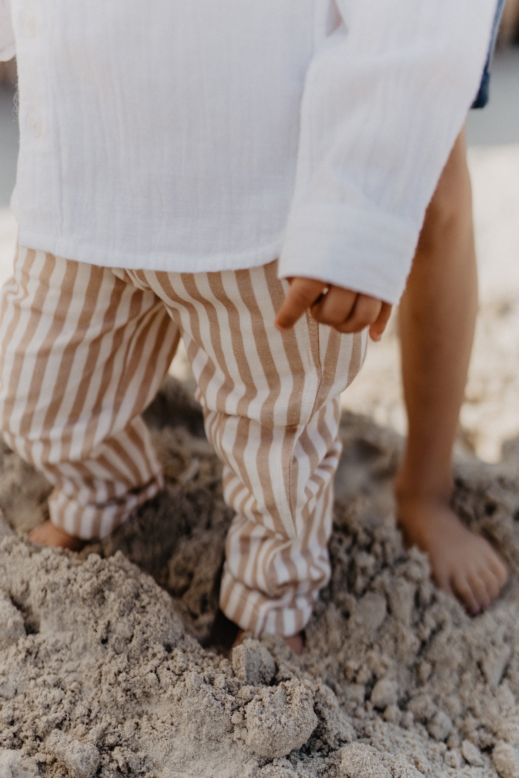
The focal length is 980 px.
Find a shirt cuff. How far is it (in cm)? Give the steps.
Pixel: (350, 249)
Edges: (285, 238), (411, 260)
Span in pixels = sqrt((411 - 285)^2 + (260 - 238)^2) = 128 px
Physical span: about 8.6 cm
Depth = focal length * physical span / span in pixels = 980 * 8.6 / 128 = 65.8 cm
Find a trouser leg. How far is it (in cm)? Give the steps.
Pixel: (266, 433)
Edges: (244, 271), (294, 632)
Span in pixels = sqrt((294 - 244)^2 + (632 - 271)^2) = 364 px
Physical span: about 30.2 cm
Depth = focal length * physical span / span in pixels = 980 * 30.2 / 364 = 81.3 cm
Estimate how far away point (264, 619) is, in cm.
88.7
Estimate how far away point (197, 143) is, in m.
0.710
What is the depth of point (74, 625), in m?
0.826
